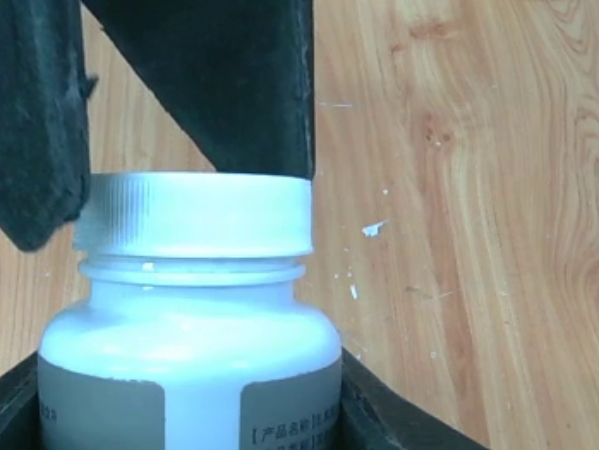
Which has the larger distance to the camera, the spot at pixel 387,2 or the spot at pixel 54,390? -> The spot at pixel 387,2
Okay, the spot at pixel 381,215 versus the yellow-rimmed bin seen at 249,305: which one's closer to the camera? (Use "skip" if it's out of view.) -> skip
